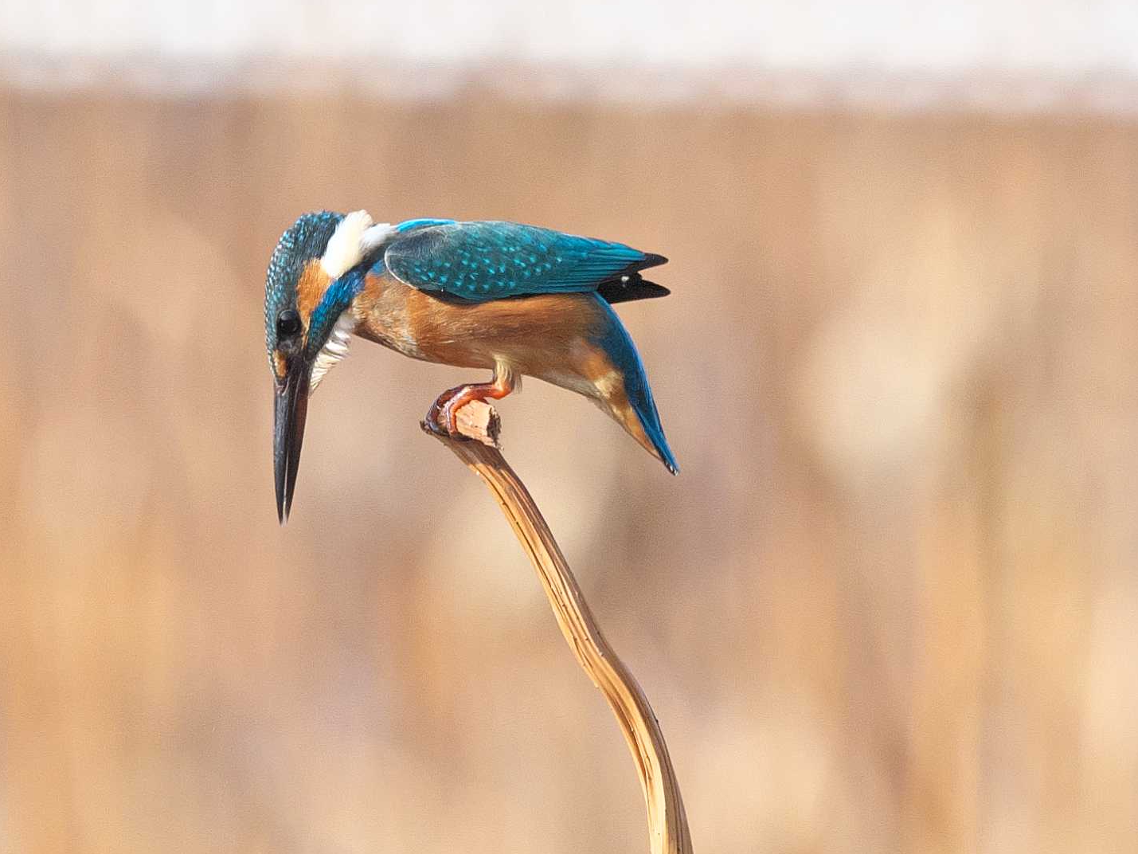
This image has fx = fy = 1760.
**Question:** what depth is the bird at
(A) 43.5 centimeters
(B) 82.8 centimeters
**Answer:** (A)

